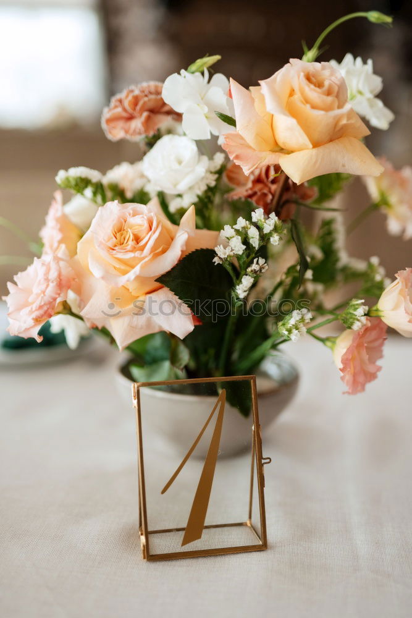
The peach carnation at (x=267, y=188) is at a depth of 52.4 cm.
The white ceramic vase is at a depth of 54.2 cm.
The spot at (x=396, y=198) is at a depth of 61.4 cm.
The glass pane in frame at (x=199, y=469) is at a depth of 50.9 cm.
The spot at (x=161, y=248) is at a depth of 47.1 cm.
